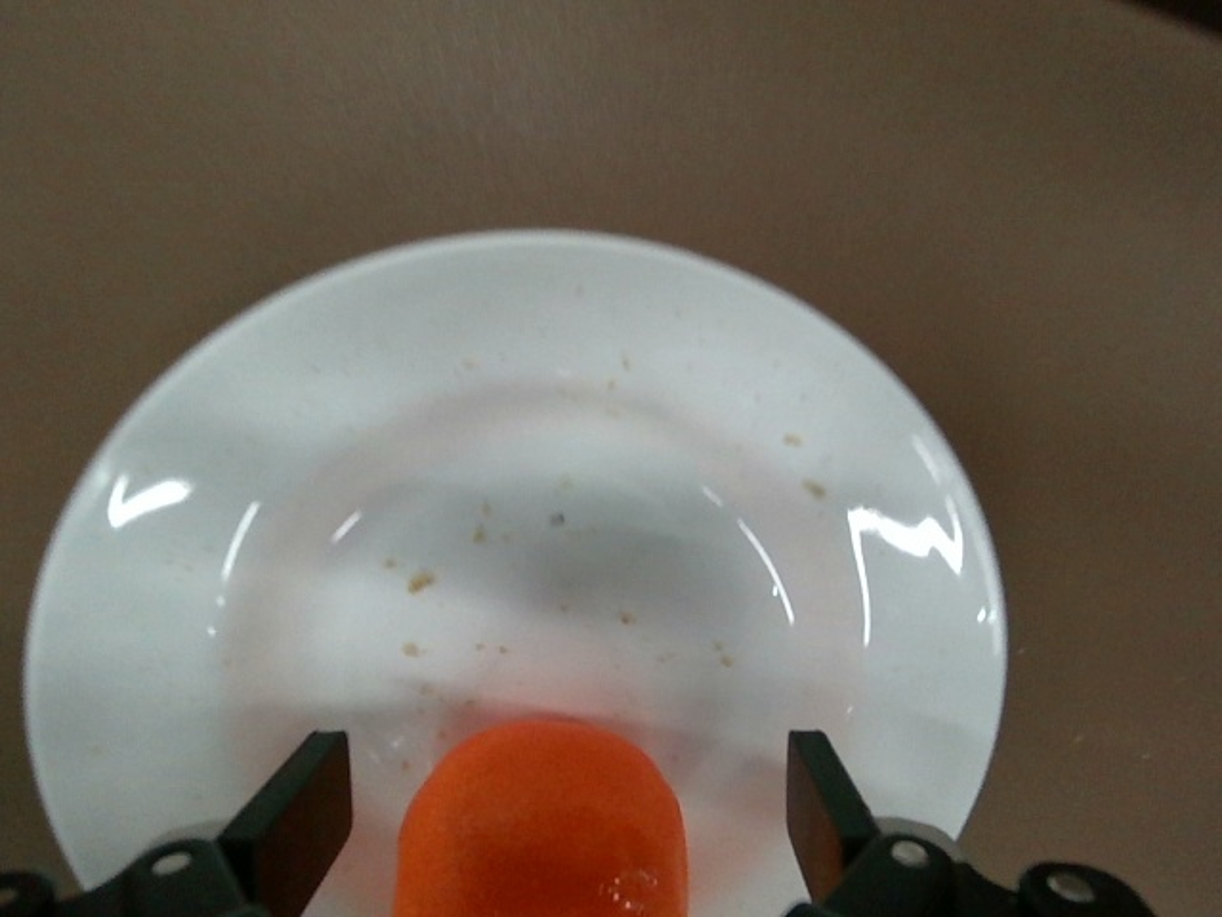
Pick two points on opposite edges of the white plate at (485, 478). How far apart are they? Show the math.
Real size ≈ 21.0 cm
Edge pixels: (42, 575), (997, 575)
Apparent size = 997 - 42 = 955 px
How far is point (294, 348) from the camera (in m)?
0.152
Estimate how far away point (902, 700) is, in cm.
18.7
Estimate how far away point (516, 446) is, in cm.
18.3
